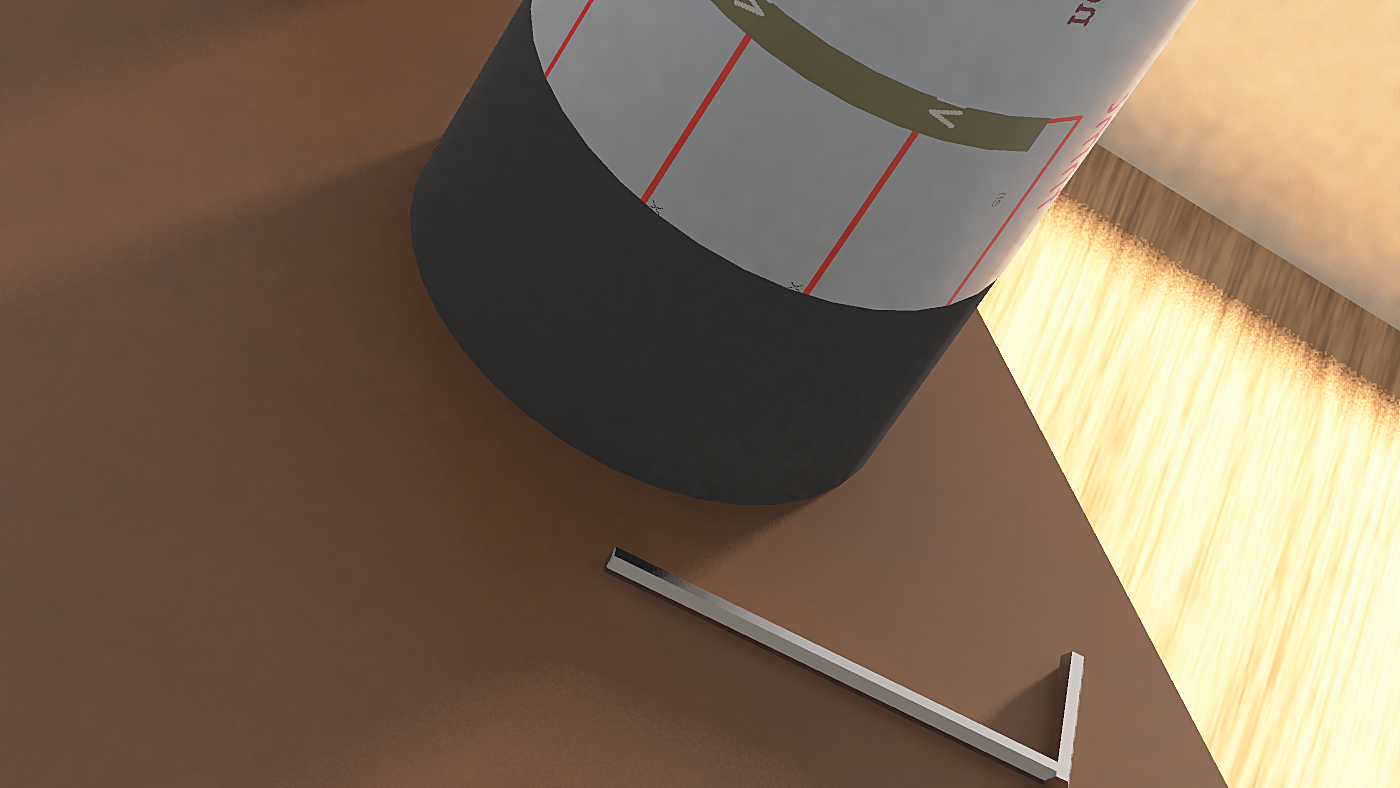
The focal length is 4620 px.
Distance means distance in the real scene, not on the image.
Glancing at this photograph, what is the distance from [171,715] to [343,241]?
99 millimetres

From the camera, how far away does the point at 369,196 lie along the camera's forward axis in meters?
0.65

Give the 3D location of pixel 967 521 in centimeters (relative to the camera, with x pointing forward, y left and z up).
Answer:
(65.7, -3.8, -1.8)

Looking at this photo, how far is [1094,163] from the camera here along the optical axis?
190.1cm

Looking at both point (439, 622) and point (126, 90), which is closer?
point (439, 622)

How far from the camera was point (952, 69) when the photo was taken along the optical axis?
58.2cm

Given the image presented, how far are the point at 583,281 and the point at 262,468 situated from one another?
0.05m

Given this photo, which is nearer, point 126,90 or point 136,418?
point 136,418

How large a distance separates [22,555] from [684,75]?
10.5 centimetres

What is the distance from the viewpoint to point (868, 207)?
597 mm

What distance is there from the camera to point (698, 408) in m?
0.62

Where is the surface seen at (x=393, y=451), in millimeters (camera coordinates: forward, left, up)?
(611, 41, -8)

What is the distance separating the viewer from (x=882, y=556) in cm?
64.3

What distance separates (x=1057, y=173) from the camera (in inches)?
24.00

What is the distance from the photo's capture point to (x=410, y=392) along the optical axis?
620mm

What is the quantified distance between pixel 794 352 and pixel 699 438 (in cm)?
2.0

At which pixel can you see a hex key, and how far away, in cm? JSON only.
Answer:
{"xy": [870, 681], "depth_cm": 61.8}

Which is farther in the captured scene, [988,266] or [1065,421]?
[1065,421]
